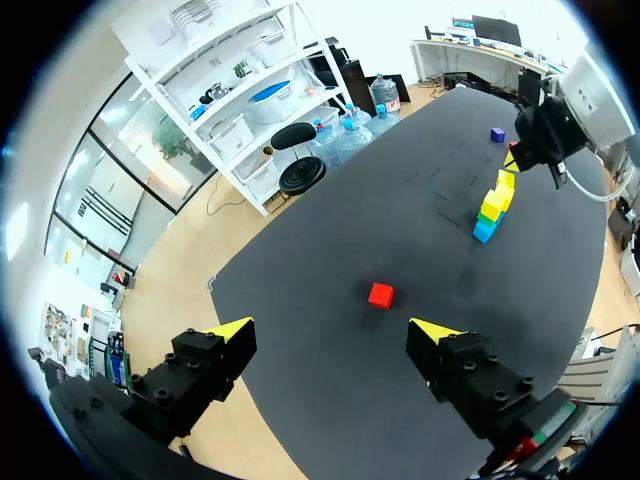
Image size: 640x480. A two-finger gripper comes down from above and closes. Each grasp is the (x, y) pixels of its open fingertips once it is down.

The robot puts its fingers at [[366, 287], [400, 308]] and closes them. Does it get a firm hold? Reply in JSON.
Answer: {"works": true}

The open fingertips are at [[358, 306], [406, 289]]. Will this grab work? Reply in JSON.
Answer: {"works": true}

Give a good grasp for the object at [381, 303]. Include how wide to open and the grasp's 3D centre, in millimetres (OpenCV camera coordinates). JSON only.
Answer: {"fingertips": [[367, 294], [398, 302]], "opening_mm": 52, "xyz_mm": [84, 86, 318]}

